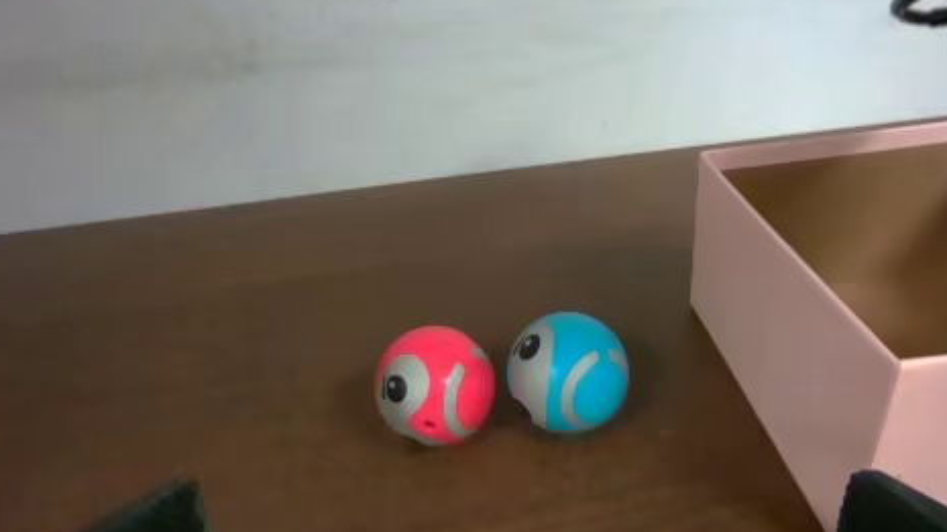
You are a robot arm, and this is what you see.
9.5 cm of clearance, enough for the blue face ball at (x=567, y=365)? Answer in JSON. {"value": true}
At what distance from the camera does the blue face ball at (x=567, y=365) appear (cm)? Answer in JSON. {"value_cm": 30.2}
